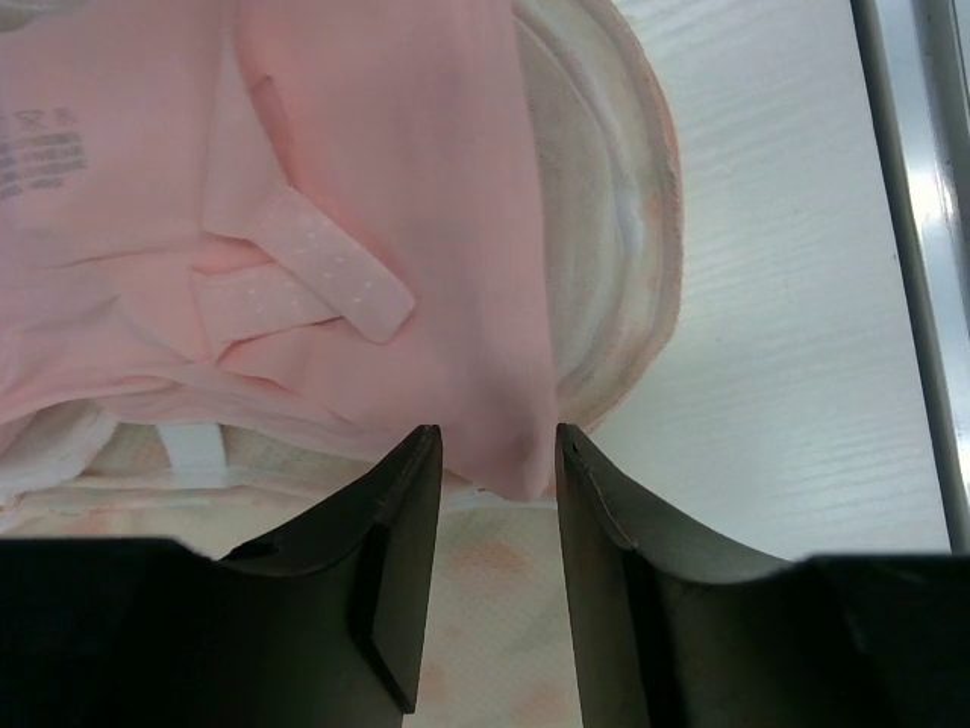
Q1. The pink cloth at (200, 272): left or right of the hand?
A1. left

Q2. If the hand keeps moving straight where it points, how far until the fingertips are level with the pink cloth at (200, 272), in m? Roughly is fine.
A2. 0.05 m

